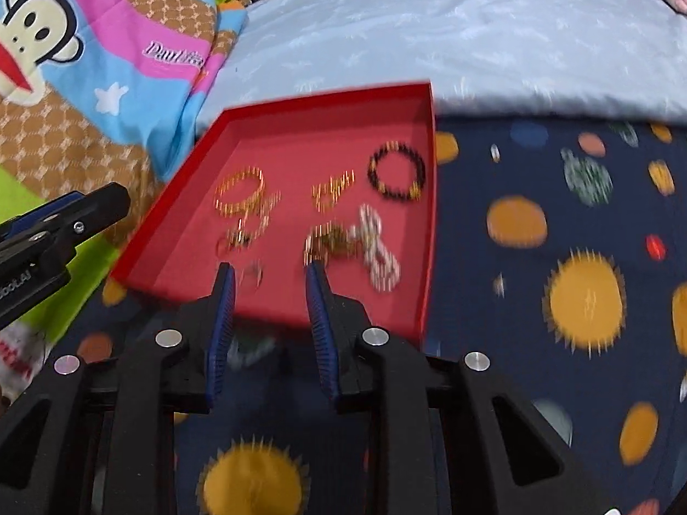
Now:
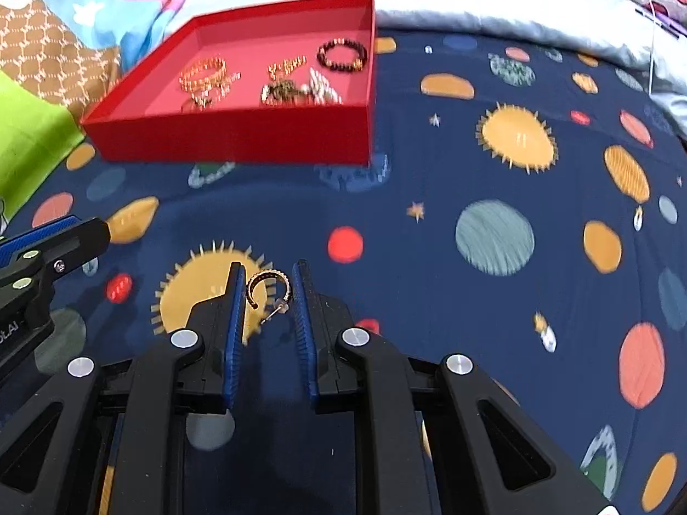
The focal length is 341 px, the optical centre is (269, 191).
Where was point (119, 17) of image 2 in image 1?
[145, 104]
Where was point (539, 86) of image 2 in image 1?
[616, 202]
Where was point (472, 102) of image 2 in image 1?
[544, 250]
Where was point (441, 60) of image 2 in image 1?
[509, 172]
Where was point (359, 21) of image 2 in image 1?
[415, 112]
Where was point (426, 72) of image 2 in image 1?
[493, 196]
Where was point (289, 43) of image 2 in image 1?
[336, 141]
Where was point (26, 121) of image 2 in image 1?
hidden
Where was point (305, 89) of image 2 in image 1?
[354, 233]
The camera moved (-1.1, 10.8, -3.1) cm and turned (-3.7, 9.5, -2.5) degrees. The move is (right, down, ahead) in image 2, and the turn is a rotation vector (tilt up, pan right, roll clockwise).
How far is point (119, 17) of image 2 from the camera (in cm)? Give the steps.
Match in image 1: (145, 104)
Lens distortion: too large to triangulate
Estimated depth ~ 43.5 cm
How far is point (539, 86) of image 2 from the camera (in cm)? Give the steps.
Match in image 1: (616, 202)
Lens distortion: too large to triangulate
Estimated depth ~ 23.7 cm
